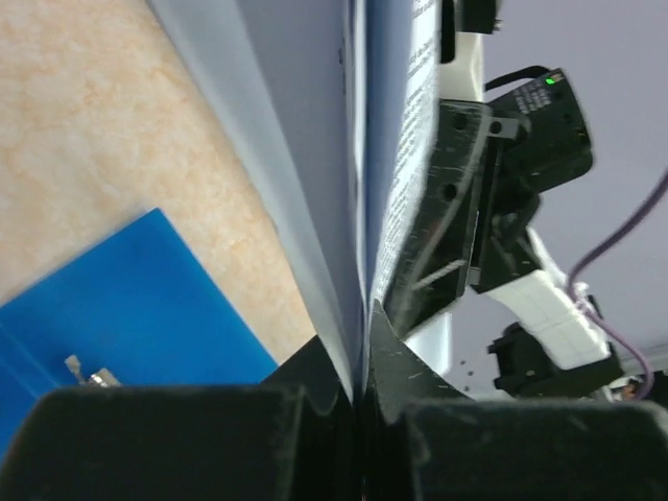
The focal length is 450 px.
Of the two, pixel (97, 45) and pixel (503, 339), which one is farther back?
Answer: pixel (97, 45)
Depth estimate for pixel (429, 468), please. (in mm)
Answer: 31 mm
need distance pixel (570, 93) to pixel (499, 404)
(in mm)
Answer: 278 mm
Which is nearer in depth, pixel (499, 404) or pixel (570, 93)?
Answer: pixel (499, 404)
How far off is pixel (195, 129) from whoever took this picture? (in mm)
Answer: 760 mm
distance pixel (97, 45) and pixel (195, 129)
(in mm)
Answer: 177 mm
